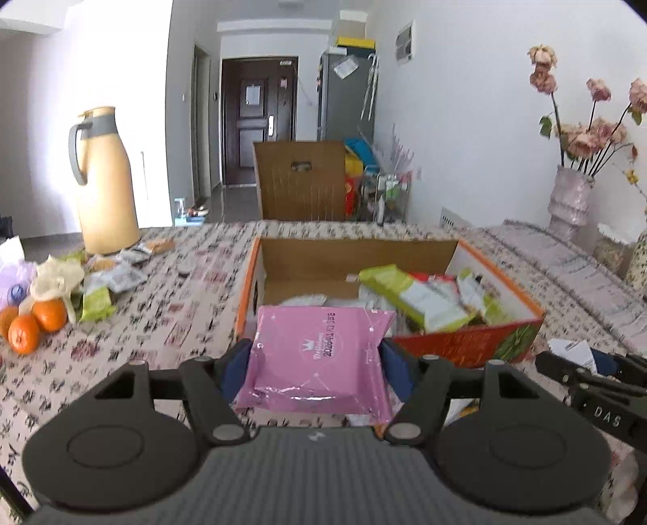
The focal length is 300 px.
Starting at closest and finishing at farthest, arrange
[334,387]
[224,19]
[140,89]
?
[334,387] → [140,89] → [224,19]

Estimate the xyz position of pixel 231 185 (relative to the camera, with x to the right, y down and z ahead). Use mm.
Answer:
(-1333, -1299, 4391)

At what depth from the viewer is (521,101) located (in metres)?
0.84

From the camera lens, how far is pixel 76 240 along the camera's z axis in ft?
8.05

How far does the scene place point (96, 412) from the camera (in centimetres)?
5.4

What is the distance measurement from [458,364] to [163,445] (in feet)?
0.95

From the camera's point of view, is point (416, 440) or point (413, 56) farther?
point (413, 56)

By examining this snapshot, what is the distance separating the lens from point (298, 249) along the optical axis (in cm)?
44.1

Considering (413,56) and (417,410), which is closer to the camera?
(417,410)

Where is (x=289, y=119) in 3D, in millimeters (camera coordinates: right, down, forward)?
(-432, -2321, 4222)

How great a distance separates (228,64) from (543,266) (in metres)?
4.81

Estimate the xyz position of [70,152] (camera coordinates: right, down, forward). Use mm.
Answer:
(-452, -217, 382)

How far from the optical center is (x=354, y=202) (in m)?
2.03

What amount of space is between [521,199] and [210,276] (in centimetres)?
111.3

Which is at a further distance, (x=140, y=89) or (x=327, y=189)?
(x=140, y=89)

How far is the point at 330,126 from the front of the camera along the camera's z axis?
280.7 cm

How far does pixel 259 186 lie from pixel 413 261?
819 mm

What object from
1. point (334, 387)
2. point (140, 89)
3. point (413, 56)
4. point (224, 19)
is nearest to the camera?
point (334, 387)

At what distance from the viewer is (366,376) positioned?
125mm

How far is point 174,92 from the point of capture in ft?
7.48

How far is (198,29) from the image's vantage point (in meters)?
2.47

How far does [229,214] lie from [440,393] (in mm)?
3339

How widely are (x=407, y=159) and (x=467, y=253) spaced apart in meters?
1.89
